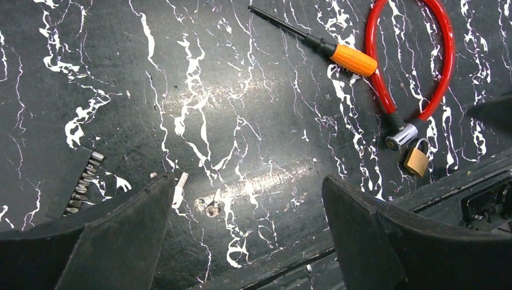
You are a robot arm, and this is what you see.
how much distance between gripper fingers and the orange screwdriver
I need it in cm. 26.6 cm
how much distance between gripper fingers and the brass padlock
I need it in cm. 34.5 cm
